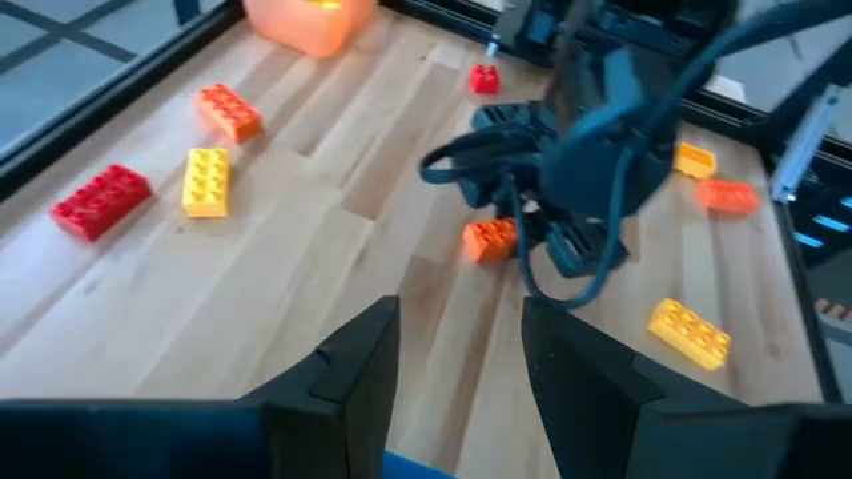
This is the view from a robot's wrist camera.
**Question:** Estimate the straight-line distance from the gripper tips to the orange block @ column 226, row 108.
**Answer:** From the fingertips, the distance to the orange block @ column 226, row 108 comes to 0.404 meters.

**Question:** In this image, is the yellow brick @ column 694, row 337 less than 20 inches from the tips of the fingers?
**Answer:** Yes

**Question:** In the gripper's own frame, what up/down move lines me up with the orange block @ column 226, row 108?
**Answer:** The up/down move of the end effector in its own frame that lines it up with the orange block @ column 226, row 108 is 0.037 meters up.

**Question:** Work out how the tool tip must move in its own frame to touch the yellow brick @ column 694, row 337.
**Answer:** The hand-frame displacement from the fingertips to the yellow brick @ column 694, row 337 is 0.225 meters right, 0.153 meters down and 0.234 meters forward.

